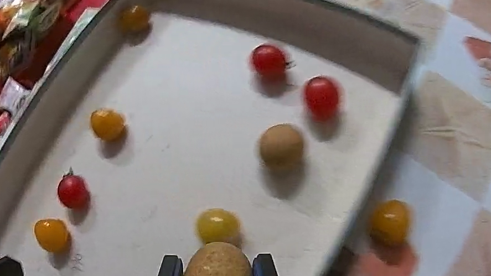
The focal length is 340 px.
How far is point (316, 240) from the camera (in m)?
0.167
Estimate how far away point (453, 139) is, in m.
0.163
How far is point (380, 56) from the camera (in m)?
0.179
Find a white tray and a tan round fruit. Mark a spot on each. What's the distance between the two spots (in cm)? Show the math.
White tray: pixel (191, 113), depth ≈ 20.7 cm
Tan round fruit: pixel (280, 147), depth ≈ 16.5 cm
Offset across the image ≈ 5.3 cm
Depth offset = 20.7 − 16.5 = 4.2 cm
Total distance = √(offset across the image² + depth offset²) = √(5.3² + 4.2²) = 6.8 cm
